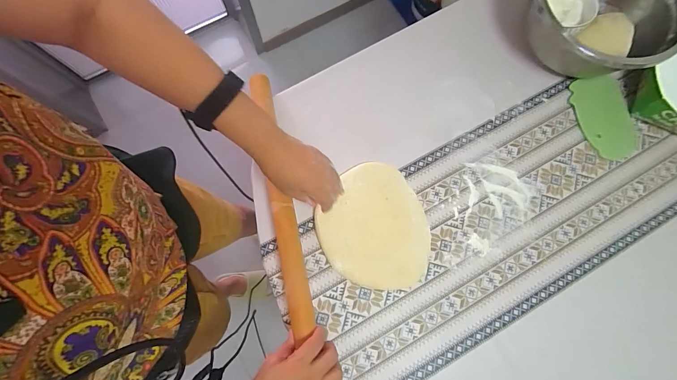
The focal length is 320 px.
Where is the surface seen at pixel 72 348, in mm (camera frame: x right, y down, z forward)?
(-166, 99, 200)

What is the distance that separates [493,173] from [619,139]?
24.1 centimetres

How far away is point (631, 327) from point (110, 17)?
35.02 inches

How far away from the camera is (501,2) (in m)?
0.583

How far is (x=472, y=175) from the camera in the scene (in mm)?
542

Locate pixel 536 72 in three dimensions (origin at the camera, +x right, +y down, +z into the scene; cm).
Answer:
(35.9, -21.4, 57.9)

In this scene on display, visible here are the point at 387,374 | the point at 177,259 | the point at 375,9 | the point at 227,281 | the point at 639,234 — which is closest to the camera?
the point at 177,259

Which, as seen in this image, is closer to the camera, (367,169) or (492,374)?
(367,169)

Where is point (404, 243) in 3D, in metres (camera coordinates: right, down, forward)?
(0.104, 0.085, 0.503)

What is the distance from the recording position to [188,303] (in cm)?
37.7

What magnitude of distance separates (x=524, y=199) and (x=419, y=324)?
273mm

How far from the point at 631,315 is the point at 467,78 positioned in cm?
54.3

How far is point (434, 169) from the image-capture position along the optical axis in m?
0.543

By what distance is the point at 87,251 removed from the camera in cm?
22.4

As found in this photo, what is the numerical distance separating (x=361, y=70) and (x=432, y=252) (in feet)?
1.129

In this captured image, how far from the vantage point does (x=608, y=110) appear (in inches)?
22.48

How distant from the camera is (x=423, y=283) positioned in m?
0.506

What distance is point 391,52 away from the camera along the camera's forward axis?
58.3cm

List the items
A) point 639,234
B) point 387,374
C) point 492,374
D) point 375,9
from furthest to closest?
point 375,9
point 492,374
point 639,234
point 387,374

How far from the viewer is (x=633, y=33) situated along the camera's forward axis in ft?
1.739

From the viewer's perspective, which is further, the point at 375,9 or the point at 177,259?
the point at 375,9

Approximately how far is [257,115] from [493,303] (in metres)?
0.448

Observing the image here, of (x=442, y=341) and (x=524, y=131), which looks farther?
(x=524, y=131)
